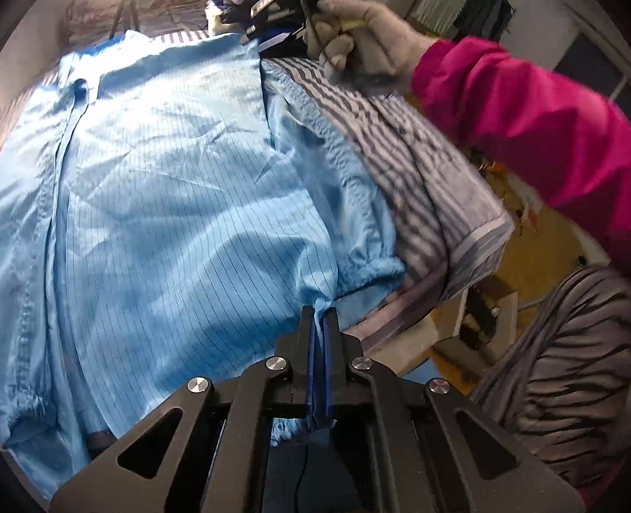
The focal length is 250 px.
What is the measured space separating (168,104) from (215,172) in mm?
157

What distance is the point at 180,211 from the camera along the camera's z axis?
177 mm

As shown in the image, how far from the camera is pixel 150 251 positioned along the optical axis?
15.9cm

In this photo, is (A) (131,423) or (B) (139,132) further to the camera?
(B) (139,132)

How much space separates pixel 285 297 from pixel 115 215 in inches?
6.18

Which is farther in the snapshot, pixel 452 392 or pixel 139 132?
pixel 139 132

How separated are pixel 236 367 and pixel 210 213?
11.6cm

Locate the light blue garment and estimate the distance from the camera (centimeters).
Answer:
(161, 189), 17.9 centimeters

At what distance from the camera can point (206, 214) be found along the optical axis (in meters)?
0.182

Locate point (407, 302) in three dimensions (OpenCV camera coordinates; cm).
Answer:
(7.9, 4.0, 20.5)

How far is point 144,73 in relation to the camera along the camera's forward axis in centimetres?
24.3

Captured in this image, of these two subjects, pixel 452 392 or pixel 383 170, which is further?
pixel 383 170

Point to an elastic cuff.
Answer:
(372, 265)

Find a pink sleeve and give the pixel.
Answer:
[531,128]

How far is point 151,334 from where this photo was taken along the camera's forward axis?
0.440 ft

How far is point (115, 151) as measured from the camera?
18.2cm

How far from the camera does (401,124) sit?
13.90 inches

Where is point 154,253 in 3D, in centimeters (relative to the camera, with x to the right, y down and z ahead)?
(-12.0, -0.2, 16.0)

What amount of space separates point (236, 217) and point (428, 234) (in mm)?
194

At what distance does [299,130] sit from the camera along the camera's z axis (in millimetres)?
244
